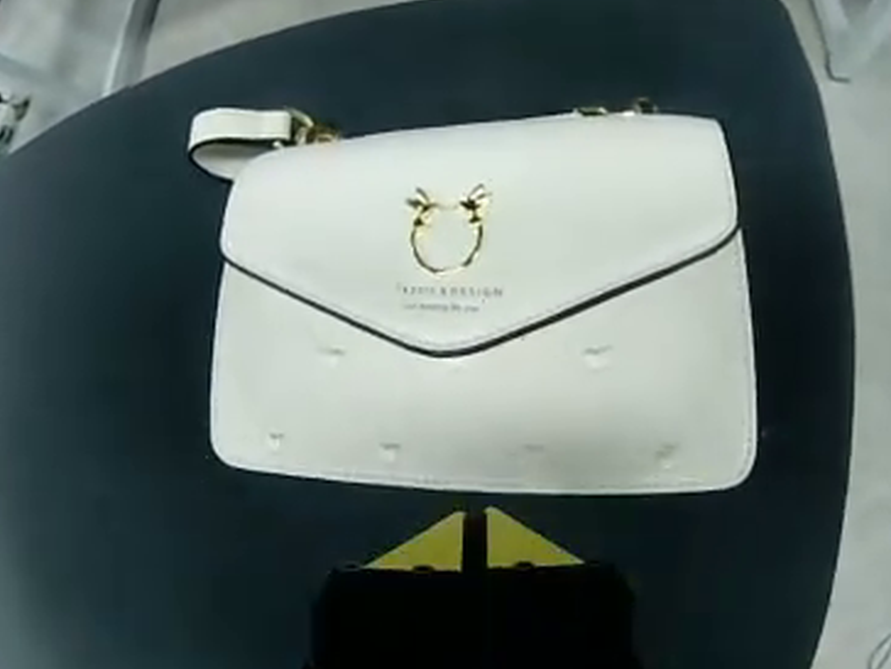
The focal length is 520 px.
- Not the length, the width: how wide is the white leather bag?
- 125 mm
